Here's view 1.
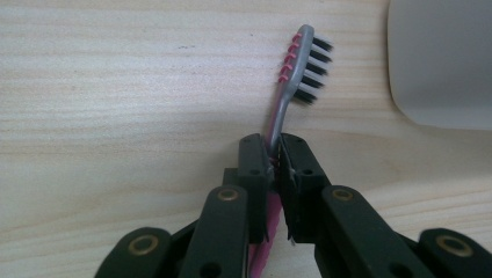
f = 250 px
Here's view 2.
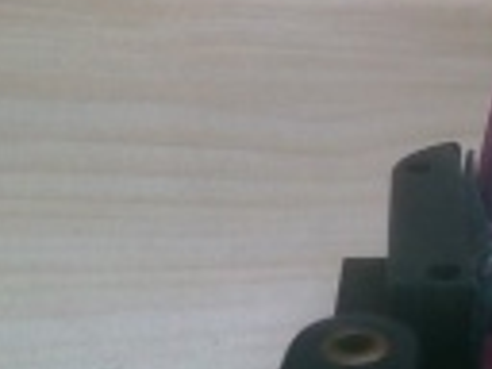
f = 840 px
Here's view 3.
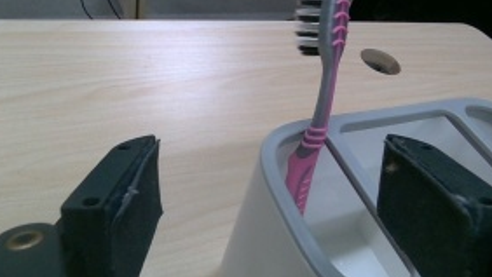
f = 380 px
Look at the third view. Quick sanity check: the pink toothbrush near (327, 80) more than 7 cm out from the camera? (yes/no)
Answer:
Yes
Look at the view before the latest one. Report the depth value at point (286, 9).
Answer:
27.7 cm
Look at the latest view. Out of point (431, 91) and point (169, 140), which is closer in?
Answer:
Point (169, 140)
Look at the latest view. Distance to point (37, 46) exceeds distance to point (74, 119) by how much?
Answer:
4.4 cm
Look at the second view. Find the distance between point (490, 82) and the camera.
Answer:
28.1 cm
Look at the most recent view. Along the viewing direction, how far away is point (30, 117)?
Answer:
26.5 cm
